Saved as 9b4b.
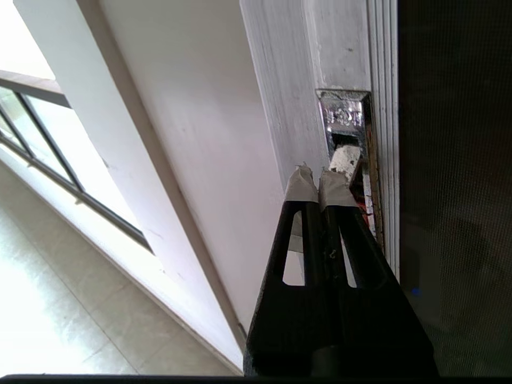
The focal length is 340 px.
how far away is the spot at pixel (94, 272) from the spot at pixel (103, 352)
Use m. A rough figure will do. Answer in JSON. {"estimate_m": 0.6}
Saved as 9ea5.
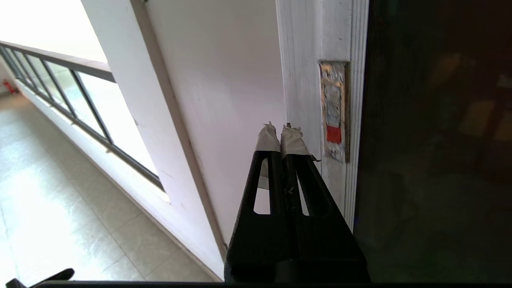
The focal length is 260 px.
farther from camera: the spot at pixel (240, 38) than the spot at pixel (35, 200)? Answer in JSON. {"estimate": false}
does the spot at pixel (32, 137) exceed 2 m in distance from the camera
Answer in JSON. {"estimate": true}
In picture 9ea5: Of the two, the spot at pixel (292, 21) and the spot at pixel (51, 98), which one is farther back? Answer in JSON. {"estimate": "spot at pixel (51, 98)"}
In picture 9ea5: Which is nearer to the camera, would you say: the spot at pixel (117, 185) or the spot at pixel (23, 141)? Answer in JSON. {"estimate": "spot at pixel (117, 185)"}
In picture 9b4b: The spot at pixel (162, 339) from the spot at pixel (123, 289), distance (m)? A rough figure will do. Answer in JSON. {"estimate_m": 0.5}
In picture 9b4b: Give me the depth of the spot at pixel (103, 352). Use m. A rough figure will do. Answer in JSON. {"estimate_m": 1.9}
